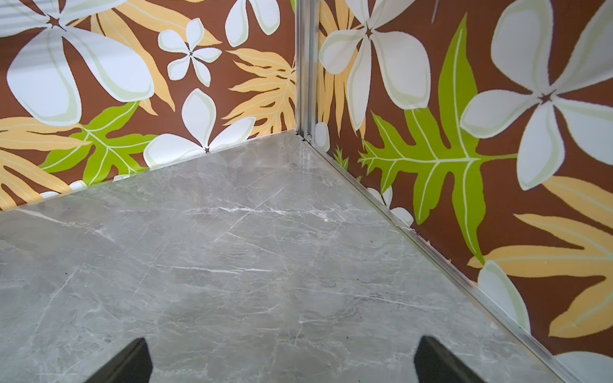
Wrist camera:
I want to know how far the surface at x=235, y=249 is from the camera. 32.8 cm
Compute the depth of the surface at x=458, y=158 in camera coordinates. 32.5 cm
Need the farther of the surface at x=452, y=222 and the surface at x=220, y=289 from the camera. the surface at x=452, y=222
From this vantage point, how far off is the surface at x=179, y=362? 22.7 cm
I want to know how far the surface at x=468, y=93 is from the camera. 29.5 cm
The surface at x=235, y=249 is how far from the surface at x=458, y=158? 28.3 cm
